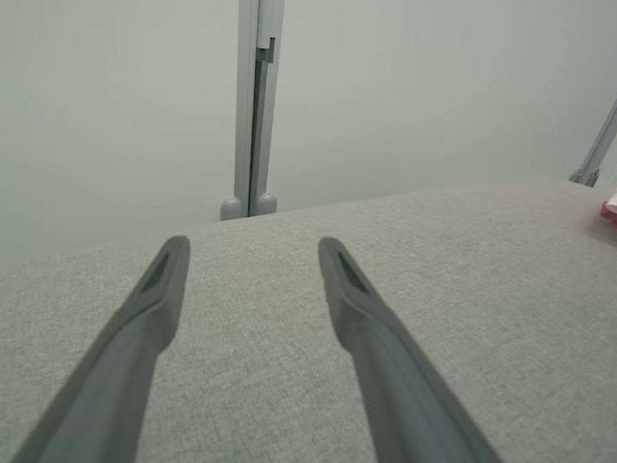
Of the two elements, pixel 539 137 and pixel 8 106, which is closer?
pixel 8 106

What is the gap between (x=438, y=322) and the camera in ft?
0.702

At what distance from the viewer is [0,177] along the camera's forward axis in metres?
0.401

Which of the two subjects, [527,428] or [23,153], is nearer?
[527,428]

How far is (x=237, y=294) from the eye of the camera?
0.708ft

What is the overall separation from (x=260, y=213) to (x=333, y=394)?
502 mm

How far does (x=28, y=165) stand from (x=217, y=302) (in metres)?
0.407

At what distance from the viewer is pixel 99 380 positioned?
5.8cm

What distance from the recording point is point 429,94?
2.288ft

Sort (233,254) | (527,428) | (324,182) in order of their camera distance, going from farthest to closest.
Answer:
(324,182), (233,254), (527,428)

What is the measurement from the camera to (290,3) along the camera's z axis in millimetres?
482

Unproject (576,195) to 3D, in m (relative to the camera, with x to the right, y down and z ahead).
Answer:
(0.345, -0.047, 0.473)

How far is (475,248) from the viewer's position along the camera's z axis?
30.2cm

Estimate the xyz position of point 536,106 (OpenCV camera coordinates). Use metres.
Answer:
(0.549, -0.303, 0.873)

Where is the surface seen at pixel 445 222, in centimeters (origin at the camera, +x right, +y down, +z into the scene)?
(13.0, -0.9, 34.5)

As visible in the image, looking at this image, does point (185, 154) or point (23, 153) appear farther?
point (185, 154)

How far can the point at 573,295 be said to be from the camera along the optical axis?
258mm

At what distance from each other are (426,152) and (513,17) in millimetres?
302

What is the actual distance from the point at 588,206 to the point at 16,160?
72.5cm

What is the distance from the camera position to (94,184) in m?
0.469

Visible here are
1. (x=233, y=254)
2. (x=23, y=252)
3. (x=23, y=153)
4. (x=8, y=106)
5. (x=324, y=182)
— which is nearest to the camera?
(x=233, y=254)

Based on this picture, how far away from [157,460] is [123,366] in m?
0.093
